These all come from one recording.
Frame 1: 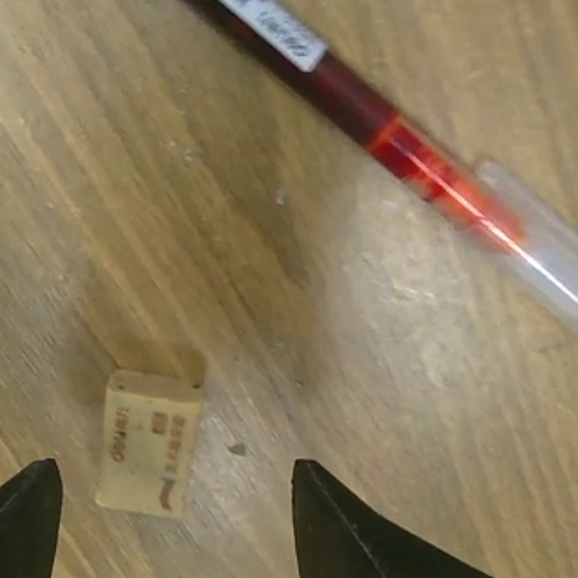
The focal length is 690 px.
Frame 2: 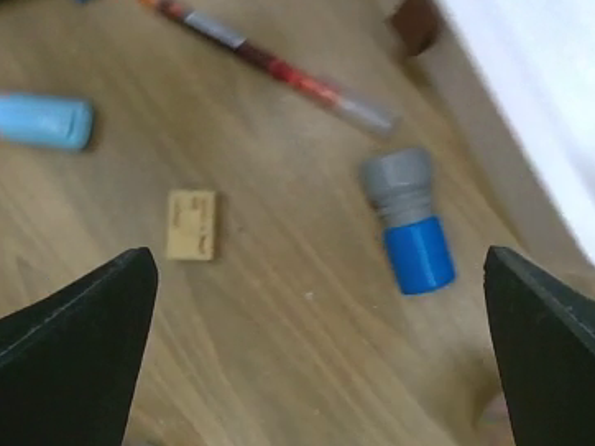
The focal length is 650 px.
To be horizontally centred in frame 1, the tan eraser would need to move right.
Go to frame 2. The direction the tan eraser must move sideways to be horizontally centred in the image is right.
